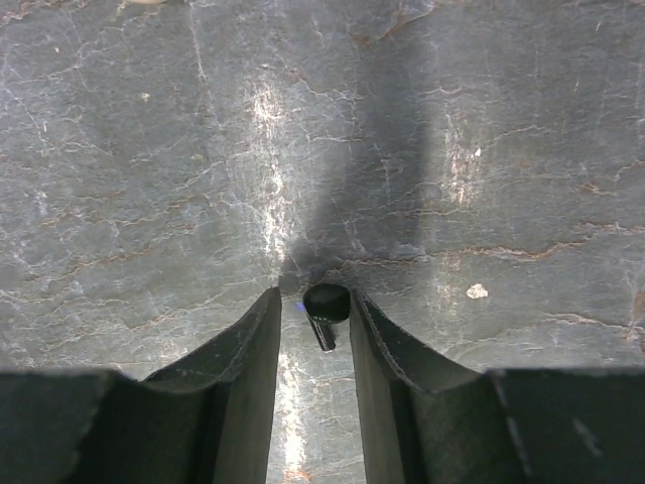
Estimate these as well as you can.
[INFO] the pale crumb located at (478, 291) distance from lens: 14.3cm
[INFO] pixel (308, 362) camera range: 16.8cm
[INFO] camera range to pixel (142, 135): 14.1cm
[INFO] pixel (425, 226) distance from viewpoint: 13.7cm
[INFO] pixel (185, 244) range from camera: 15.5cm
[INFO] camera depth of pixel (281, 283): 15.5cm
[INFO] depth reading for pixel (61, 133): 14.6cm
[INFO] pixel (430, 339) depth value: 15.4cm
